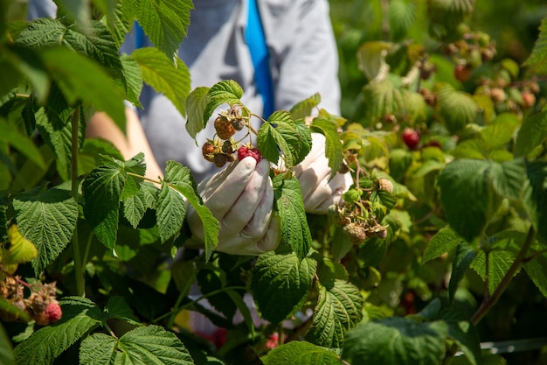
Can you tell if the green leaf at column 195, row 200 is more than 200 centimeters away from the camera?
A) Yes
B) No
B) No

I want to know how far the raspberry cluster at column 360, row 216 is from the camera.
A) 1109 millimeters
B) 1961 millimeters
A) 1109 millimeters

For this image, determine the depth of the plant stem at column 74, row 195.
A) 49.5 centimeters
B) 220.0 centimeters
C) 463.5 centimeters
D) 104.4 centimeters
D) 104.4 centimeters

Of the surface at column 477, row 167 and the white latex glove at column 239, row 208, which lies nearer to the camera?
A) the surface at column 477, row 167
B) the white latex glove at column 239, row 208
A) the surface at column 477, row 167

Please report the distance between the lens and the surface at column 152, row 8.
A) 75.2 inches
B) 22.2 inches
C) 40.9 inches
C) 40.9 inches

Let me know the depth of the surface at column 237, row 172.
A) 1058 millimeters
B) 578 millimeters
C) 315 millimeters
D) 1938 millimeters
A) 1058 millimeters

